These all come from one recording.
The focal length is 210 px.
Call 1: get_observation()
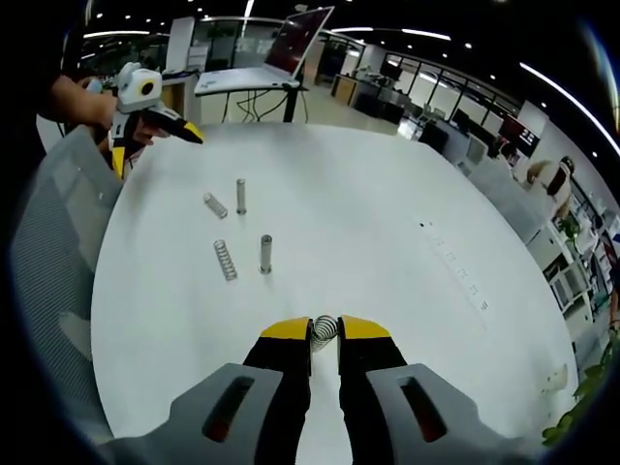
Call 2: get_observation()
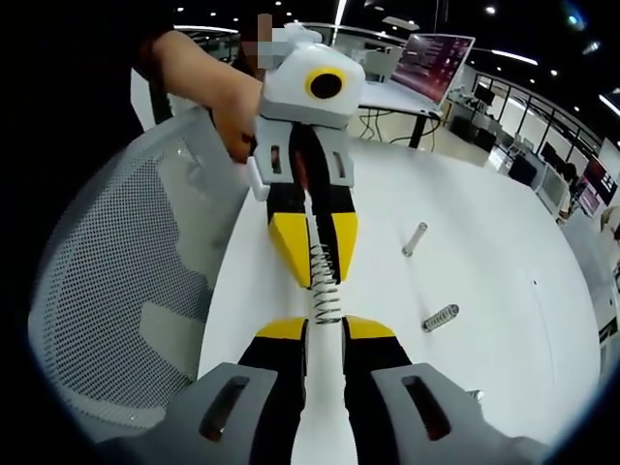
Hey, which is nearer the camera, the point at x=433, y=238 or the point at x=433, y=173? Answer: The point at x=433, y=238.
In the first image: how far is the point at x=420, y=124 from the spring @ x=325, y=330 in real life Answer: 5.875 metres.
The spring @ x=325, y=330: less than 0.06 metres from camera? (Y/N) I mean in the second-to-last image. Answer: N.
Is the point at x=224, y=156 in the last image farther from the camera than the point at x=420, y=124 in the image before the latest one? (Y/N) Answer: N.
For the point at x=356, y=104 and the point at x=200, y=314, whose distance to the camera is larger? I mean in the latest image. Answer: The point at x=200, y=314.
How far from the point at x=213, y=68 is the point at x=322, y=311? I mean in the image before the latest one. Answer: 6.089 metres.
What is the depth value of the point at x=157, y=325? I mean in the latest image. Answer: 0.155 metres.
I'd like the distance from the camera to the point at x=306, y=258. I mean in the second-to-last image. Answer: 0.271 metres.
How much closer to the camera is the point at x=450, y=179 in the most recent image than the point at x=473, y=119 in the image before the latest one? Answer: 3.202 metres.
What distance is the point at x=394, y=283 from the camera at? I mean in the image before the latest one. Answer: 0.276 metres.
